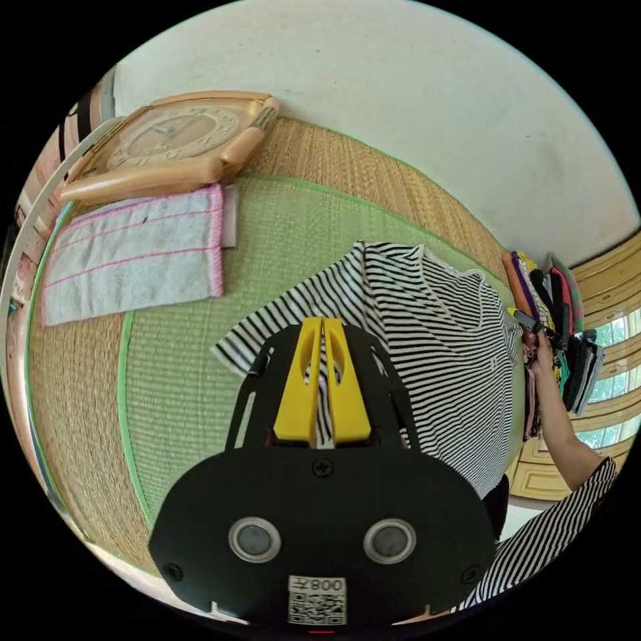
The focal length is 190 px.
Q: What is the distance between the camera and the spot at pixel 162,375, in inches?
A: roughly 7.2 in
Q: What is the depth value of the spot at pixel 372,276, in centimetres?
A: roughly 30.8 cm
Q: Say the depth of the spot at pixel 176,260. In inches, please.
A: roughly 7.7 in
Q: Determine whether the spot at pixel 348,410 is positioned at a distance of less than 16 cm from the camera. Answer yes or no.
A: yes
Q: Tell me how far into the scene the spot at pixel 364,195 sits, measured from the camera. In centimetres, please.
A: roughly 35.9 cm
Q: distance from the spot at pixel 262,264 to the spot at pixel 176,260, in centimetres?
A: roughly 12.2 cm
